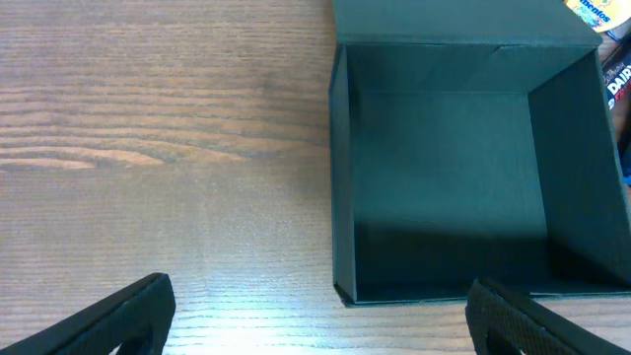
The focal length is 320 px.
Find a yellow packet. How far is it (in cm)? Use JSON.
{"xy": [601, 21], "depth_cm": 29.7}
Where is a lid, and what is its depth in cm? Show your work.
Position in the image: (539, 23)
Edges: (336, 23), (584, 23)
Size in pixels = 584 − 336 = 248 px
Real size ≈ 19.7 cm
Depth = focal length × real size / size in pixels = 320 × 19.7 / 248 = 25.4 cm
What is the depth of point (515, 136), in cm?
30.5
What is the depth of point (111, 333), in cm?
6.9
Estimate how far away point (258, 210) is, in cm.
28.2
